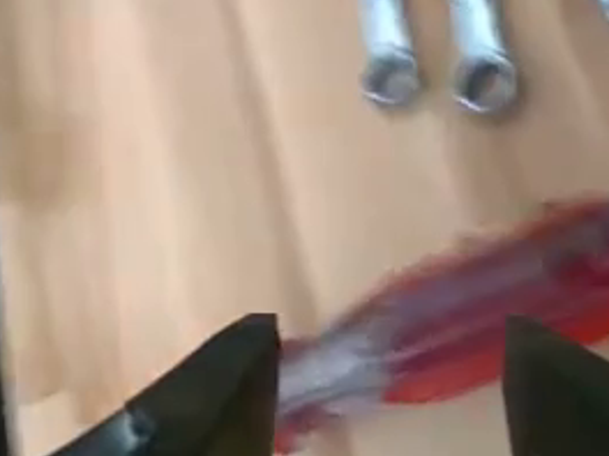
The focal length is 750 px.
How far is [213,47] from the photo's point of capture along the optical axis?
242mm

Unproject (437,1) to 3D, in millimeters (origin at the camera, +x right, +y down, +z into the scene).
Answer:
(35, -61, 196)

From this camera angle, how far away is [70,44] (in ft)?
0.944

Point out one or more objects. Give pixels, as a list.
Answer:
- red handle (499,314)

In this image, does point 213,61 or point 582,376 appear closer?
point 582,376

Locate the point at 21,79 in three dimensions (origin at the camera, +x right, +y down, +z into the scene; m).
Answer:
(-0.115, -0.060, 0.303)

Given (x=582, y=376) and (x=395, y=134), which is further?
(x=395, y=134)

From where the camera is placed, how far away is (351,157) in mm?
206

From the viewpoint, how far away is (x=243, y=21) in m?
0.236

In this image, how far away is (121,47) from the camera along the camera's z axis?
270 millimetres

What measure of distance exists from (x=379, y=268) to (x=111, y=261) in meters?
0.106

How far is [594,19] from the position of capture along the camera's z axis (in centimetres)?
17.1

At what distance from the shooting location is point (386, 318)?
16.8 cm

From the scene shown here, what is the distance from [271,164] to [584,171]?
0.092 meters

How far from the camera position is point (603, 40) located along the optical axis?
0.554 feet

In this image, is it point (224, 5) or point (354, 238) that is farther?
point (224, 5)

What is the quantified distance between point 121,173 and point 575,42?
0.516ft

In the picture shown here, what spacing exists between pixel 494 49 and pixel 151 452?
0.474 ft
